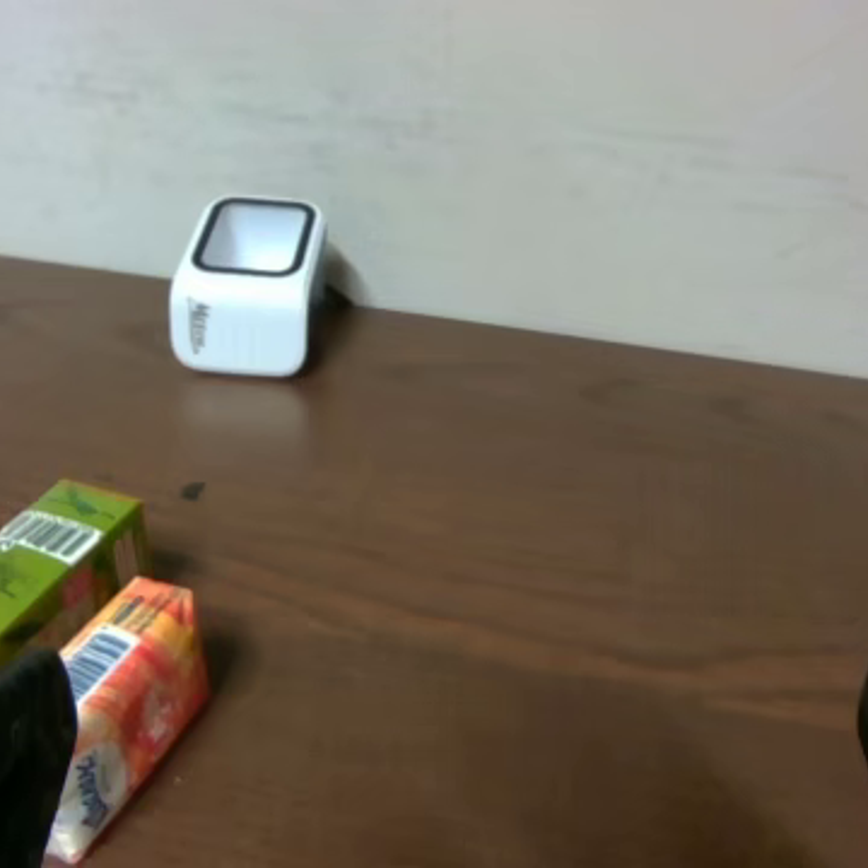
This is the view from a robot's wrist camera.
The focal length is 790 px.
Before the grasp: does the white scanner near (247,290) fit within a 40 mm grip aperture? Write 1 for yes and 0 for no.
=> 0
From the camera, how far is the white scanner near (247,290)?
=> around 484 mm
